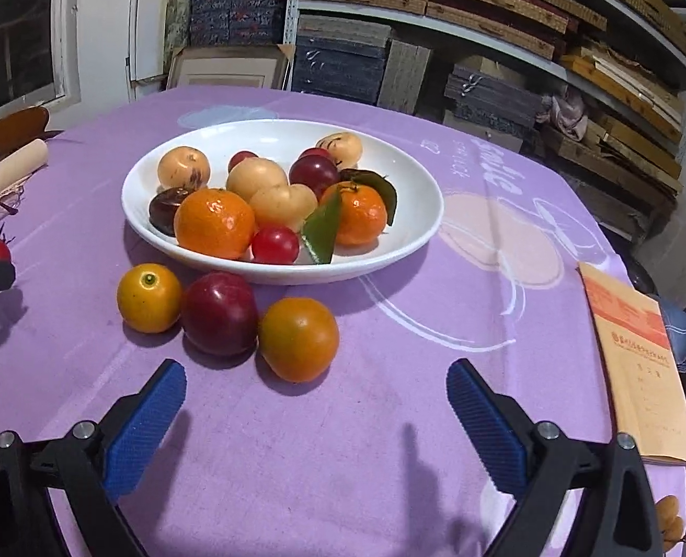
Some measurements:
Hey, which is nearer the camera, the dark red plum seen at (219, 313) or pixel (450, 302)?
The dark red plum seen at (219, 313) sits closer.

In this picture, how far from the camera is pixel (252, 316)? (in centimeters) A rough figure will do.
Around 14 centimeters.

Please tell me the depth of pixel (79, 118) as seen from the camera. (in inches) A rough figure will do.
It's about 35 inches away.

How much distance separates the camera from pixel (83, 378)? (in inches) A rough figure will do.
It's 5 inches away.

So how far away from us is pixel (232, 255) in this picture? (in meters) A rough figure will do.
Roughly 0.17 meters from the viewpoint.

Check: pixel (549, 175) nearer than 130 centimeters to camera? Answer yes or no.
Yes

